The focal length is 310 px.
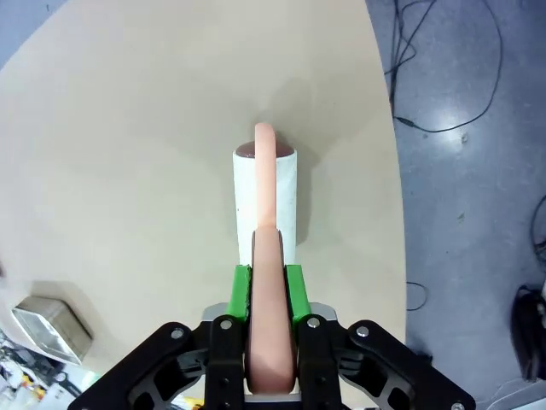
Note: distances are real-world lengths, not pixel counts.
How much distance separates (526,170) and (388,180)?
1.22 meters

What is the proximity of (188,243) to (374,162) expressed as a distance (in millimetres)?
196

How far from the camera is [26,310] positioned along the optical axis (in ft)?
1.31

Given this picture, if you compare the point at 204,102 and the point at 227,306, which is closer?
the point at 227,306

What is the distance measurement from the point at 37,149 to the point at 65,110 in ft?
0.28

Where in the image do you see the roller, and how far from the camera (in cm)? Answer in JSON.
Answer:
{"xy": [265, 200], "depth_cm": 16.7}

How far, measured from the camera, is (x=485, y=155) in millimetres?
1005

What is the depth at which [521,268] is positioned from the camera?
3.833ft

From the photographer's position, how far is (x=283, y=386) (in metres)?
0.10

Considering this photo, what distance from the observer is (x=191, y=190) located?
0.28m

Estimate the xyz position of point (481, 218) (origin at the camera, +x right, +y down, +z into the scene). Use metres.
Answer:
(0.890, 0.035, 1.119)

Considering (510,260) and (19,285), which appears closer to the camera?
(19,285)

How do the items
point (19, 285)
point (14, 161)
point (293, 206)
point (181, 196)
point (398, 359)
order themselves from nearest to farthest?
point (398, 359)
point (293, 206)
point (181, 196)
point (14, 161)
point (19, 285)

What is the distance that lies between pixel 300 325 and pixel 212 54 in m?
0.20

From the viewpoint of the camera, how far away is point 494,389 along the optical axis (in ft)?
5.33

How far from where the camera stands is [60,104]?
10.33 inches

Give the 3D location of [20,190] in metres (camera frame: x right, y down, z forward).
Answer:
(-0.366, -0.028, 0.338)

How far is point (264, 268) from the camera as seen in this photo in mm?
142
